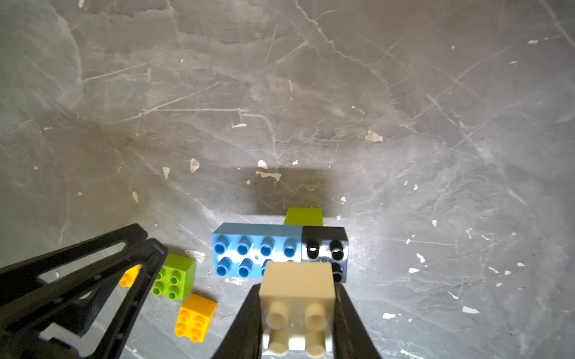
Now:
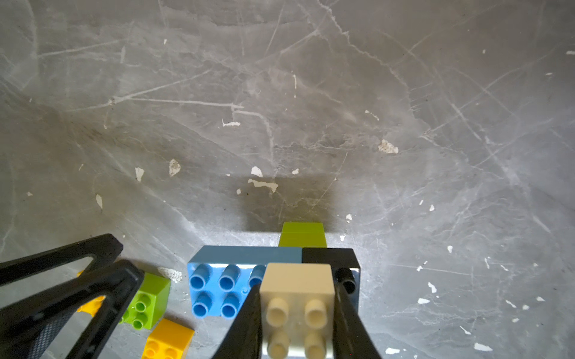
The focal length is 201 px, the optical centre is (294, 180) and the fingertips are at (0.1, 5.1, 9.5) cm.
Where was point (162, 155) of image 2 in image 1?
[183, 155]
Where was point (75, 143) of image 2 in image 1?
[114, 149]
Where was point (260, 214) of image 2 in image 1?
[267, 200]
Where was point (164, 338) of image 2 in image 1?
[193, 308]
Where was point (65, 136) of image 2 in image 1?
[105, 144]
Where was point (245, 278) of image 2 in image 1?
[257, 246]
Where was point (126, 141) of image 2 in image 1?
[154, 146]
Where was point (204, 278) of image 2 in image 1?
[225, 245]
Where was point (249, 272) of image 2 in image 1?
[259, 241]
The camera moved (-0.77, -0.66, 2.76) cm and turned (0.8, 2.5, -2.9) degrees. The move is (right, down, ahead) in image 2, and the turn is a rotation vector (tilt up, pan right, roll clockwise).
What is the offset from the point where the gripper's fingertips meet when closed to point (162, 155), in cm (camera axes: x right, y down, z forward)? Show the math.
In image 1: (183, 155)
Lens distortion: small
With the camera's turn undone = (183, 155) rotated by (-0.8, -2.5, 2.9) degrees = (173, 151)
Disparity in x = 173 - 162 = 11 px
Pixels from centre = 173 - 294 = -121 px
Depth = (focal length · move right - pixels from centre · move ahead) / disparity = (201 · (-0.77) - (-121) · 2.76) / 11 = (-154.77 - (-333.96)) / 11 = 179.19 / 11 = 16.3 cm
Right of the camera ≈ -10.8 cm
Down from the camera ≈ -1.9 cm
Offset = (right, down, depth) - fingertips = (-10.8, -1.9, 16.3) - (0.1, 5.1, 9.5) = (-10.9, -7.0, 6.8) cm
Between the fingers? no
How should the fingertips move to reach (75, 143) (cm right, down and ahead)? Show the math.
In image 1: (114, 149)
Lens distortion: small
With the camera's turn undone = (114, 149) rotated by (-0.8, -2.5, 2.9) degrees = (100, 141)
Disparity in x = 100 - 75 = 25 px
Pixels from centre = 100 - 294 = -194 px
Depth = (focal length · move right - pixels from centre · move ahead) / disparity = (201 · (-0.77) - (-194) · 2.76) / 25 = (-154.77 - (-535.44)) / 25 = 380.67 / 25 = 15.2 cm
Right of the camera ≈ -16.6 cm
Down from the camera ≈ -2.6 cm
Offset = (right, down, depth) - fingertips = (-16.6, -2.6, 15.2) - (0.1, 5.1, 9.5) = (-16.7, -7.7, 5.7) cm
Between the fingers? no
